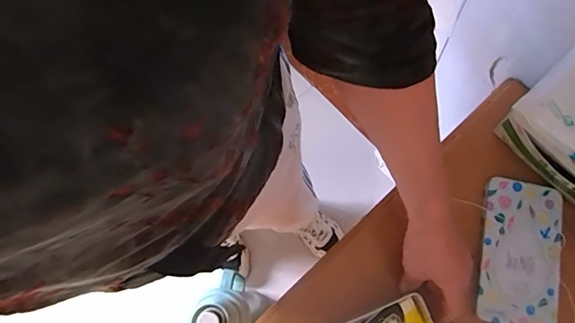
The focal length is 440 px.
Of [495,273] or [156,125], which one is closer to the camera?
[156,125]

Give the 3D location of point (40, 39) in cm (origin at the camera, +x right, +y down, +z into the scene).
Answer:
(-7.6, -3.9, 15.4)

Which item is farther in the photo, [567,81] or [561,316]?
[561,316]

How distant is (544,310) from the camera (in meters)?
0.432

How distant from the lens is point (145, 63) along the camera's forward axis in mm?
168

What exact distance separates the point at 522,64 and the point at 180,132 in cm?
50.3

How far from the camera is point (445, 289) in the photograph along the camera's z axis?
16.46 inches

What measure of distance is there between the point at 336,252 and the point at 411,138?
0.204m

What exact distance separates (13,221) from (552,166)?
466 millimetres

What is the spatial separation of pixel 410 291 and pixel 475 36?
34.8 centimetres

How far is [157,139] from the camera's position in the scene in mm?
186

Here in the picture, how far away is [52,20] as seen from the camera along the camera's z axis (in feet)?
0.497

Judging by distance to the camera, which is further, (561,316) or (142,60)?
(561,316)

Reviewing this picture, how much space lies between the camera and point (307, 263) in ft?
3.814

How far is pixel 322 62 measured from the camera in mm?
317

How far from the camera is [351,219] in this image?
1.158 m

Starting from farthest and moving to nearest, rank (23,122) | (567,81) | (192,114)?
1. (567,81)
2. (192,114)
3. (23,122)

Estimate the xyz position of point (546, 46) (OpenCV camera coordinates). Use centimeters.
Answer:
(30.5, -13.6, 47.3)

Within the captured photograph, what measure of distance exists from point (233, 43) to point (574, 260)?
0.481 metres

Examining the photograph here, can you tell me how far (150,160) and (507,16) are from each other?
1.539ft

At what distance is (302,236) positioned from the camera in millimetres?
1118

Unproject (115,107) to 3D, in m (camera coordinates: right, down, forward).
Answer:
(-0.061, -0.020, 0.174)

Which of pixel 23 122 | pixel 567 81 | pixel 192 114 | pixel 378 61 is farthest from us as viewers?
pixel 567 81
